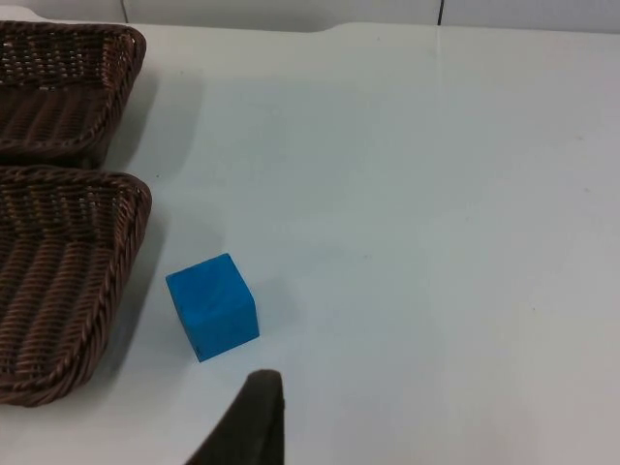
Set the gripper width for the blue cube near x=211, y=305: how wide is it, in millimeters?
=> 51 millimeters.
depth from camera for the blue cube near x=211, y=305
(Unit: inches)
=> 16.0 inches.
